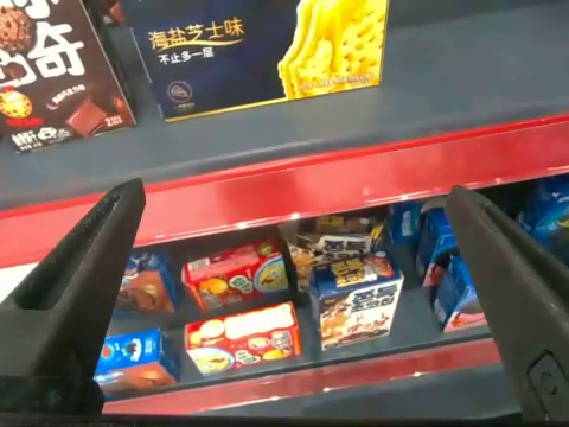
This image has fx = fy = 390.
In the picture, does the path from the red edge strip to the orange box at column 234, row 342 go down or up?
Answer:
Down.
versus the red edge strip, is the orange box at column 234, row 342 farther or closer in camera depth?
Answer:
Farther.
